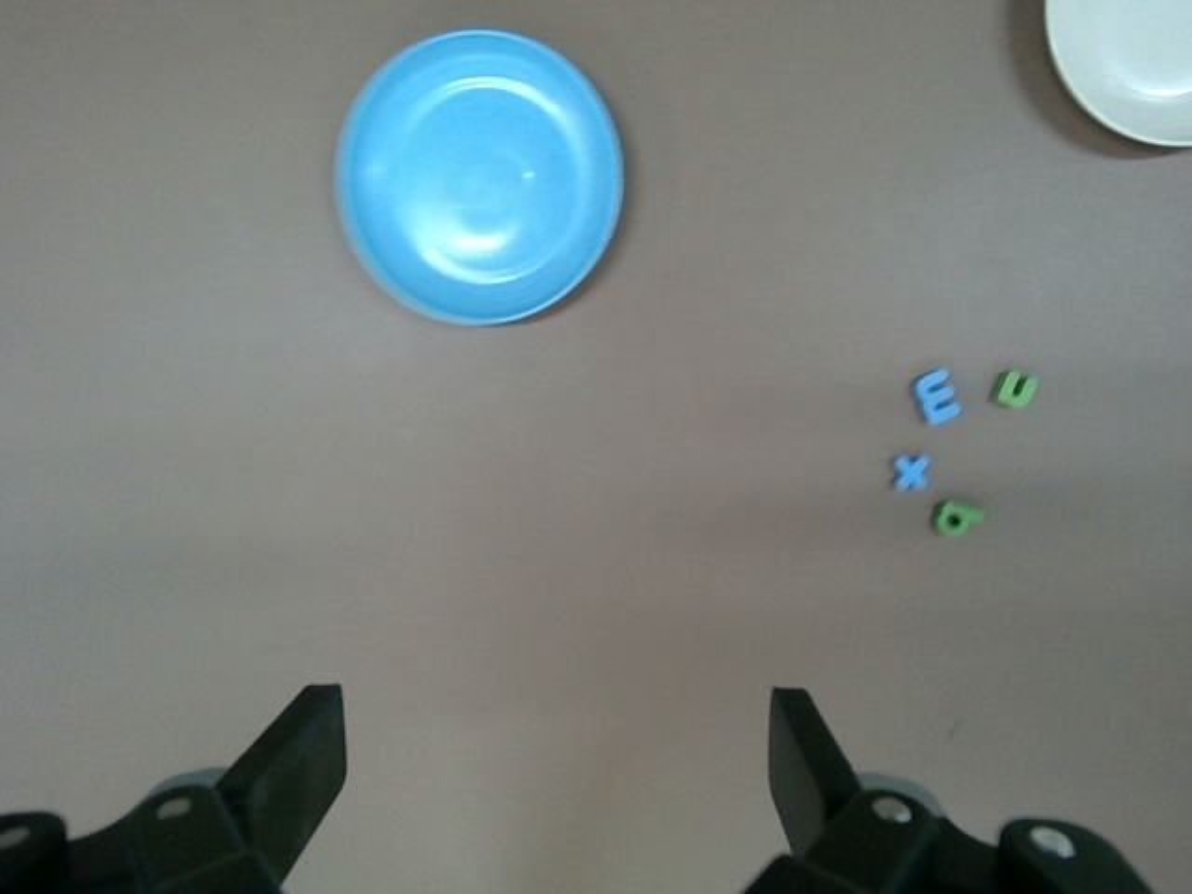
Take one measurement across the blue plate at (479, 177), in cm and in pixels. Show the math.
Real size ≈ 20.5 cm
Opposite edges: (336, 177), (624, 177)
Size in pixels = 624 − 336 = 288 px
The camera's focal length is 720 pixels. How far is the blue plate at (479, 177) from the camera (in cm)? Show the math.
Distance from the camera = focal length × real size ÷ size in pixels = 720 × 20.5 ÷ 288 = 51.2 cm
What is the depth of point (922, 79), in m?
0.507
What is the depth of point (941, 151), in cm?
51.4
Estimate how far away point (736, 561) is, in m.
0.567
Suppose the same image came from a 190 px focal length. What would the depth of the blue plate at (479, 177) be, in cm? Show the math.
Distance from the camera = focal length × real size ÷ size in pixels = 190 × 20.5 ÷ 288 = 13.5 cm
